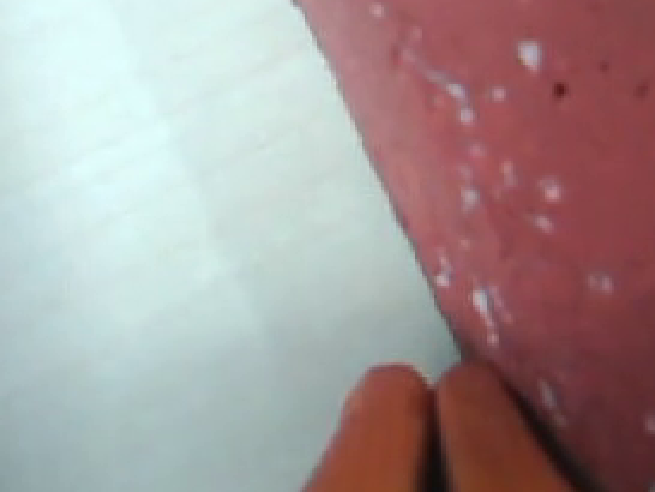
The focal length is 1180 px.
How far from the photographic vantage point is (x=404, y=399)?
10.8cm

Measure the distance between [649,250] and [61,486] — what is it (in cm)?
8.0

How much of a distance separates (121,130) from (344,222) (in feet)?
0.093

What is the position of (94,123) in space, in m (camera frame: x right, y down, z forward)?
(-0.027, -0.015, 0.141)

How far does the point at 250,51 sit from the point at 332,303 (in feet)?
0.104

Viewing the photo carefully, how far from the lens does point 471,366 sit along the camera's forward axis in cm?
11.7

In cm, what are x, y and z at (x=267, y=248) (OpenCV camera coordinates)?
(-0.7, 0.0, 14.2)

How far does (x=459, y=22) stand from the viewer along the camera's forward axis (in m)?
0.091

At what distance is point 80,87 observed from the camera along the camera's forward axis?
0.141 metres

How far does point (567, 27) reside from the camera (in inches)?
3.55

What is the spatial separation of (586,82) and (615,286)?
0.053ft

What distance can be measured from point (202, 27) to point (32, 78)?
2.1 centimetres

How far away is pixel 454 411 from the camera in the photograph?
10.4cm

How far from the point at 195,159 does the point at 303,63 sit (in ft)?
0.057

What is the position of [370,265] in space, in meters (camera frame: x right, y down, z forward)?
(0.005, 0.002, 0.143)

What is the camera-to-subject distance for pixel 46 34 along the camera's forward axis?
0.462ft

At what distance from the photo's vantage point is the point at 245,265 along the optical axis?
0.142 metres

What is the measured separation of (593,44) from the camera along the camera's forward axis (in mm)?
90
